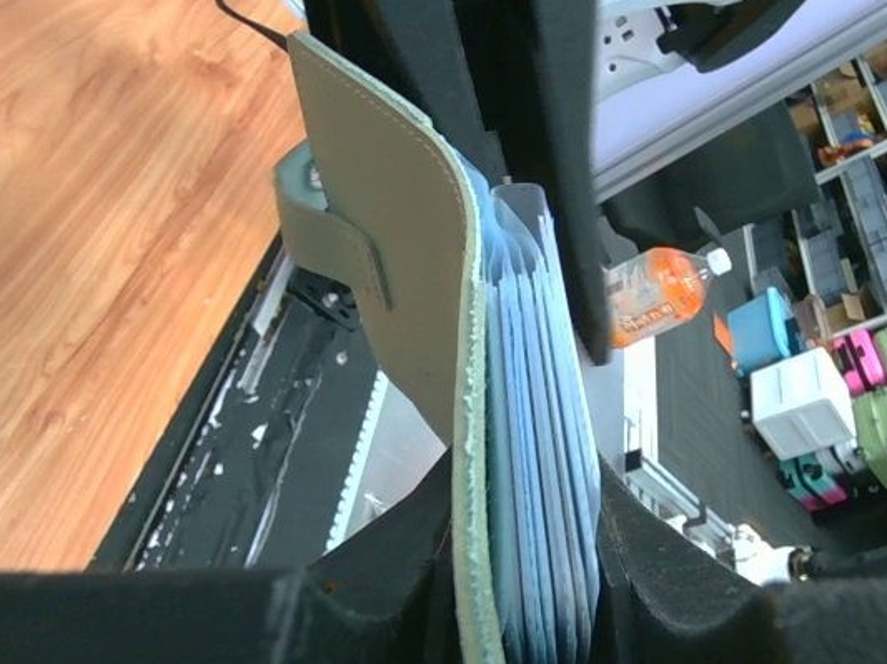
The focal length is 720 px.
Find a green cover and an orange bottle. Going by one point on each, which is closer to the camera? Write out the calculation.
Green cover: at (882, 450), depth ≈ 400.3 cm
Orange bottle: at (656, 283), depth ≈ 92.2 cm
Depths: 92.2 < 400.3
Closer: orange bottle
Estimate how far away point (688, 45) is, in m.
0.48
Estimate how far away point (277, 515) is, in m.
0.50
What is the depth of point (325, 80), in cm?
13.0
